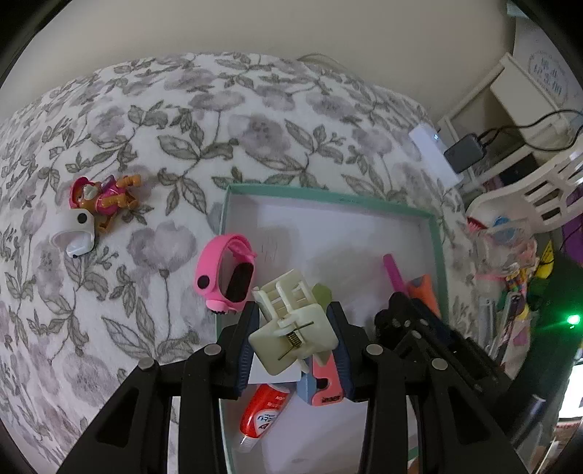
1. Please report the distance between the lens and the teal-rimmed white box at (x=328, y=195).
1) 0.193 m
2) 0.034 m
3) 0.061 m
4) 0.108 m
1
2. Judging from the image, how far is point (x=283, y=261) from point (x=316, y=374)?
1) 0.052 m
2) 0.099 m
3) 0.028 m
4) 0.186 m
2
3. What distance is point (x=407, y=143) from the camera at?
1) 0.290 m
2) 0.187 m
1
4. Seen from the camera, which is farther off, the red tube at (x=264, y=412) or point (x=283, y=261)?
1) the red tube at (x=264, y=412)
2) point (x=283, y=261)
2
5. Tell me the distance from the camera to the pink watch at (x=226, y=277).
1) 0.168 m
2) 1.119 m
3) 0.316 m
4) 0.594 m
1
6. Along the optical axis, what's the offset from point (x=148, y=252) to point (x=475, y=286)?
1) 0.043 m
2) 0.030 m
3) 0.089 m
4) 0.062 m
3
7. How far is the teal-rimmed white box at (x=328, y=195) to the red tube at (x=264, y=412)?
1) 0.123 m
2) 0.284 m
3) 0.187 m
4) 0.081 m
3
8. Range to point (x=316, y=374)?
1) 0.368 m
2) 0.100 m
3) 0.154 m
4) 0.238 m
3
